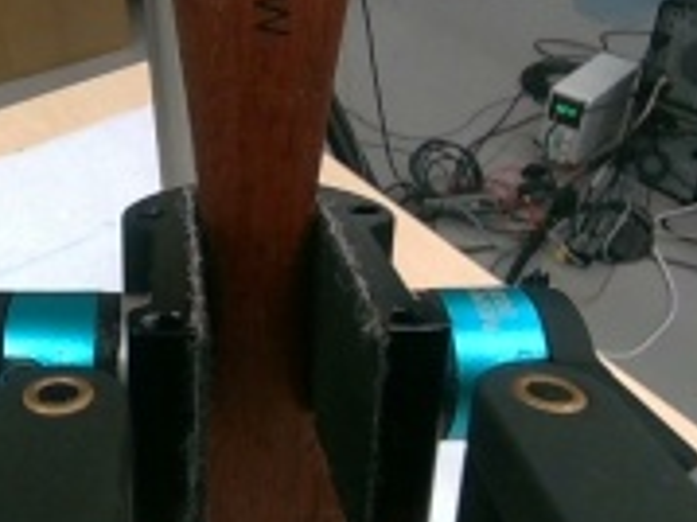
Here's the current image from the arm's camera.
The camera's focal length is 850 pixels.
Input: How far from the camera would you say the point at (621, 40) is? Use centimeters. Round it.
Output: 226 cm
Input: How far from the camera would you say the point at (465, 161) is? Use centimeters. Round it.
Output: 177 cm
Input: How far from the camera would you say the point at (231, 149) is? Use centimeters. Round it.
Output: 8 cm
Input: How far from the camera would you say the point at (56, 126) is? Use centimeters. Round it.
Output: 68 cm
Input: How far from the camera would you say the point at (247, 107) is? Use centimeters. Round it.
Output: 8 cm
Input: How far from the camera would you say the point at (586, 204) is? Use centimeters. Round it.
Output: 167 cm
